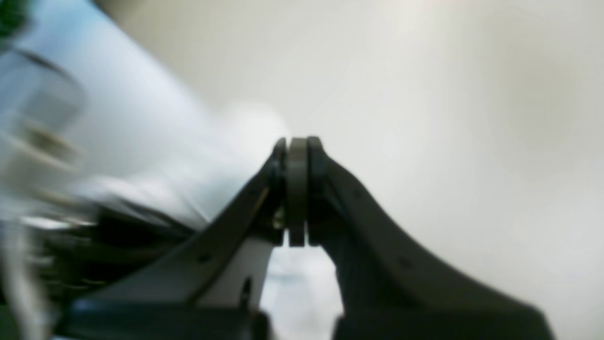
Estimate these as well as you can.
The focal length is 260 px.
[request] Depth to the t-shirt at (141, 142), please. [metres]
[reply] 0.310 m
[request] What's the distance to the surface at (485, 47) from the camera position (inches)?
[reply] 10.0 in
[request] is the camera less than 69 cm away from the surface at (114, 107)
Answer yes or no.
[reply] yes
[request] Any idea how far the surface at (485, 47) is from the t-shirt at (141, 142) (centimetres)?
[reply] 39.0 cm
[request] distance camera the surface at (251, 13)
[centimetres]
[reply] 33.7 cm
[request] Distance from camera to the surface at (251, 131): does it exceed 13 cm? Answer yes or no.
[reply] yes
